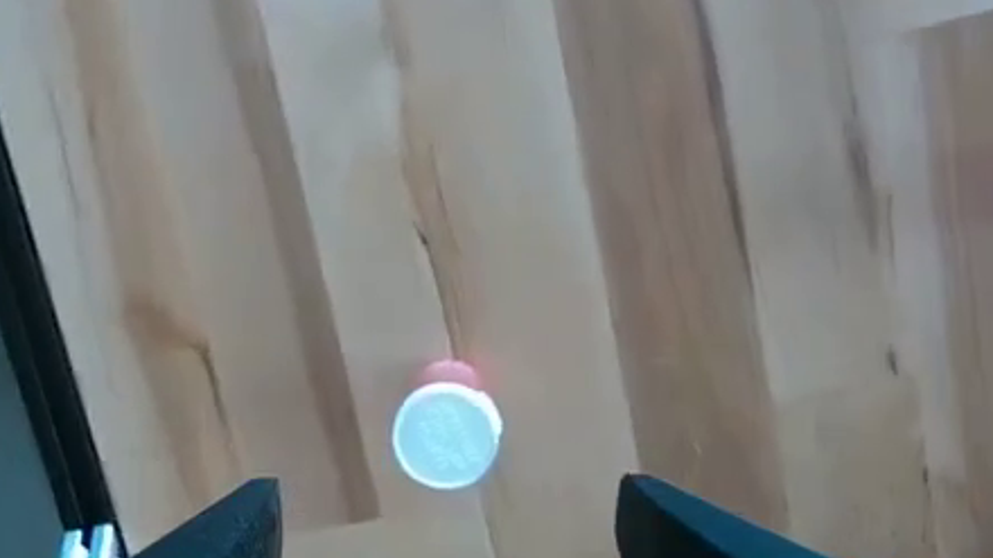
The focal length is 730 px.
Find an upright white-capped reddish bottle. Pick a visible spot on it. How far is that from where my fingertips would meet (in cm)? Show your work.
Where the fingertips would meet: at (463, 506), depth: about 10.9 cm
Upright white-capped reddish bottle: at (447, 434), depth: about 18.2 cm
Forward = object depth - fingertip depth = 18.2 - 10.9 = 7.3 cm
Right of the fingertips: about 0.3 cm
Down from the fingertips: about -0.5 cm
Total distance = sqrt(forward^2 + right^2 + down^2) = sqrt(7.3^2 + 0.3^2 + (-0.5)^2) = 7.3 cm
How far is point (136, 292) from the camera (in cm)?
25.0
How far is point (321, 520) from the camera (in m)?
0.258
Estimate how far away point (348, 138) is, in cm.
23.4
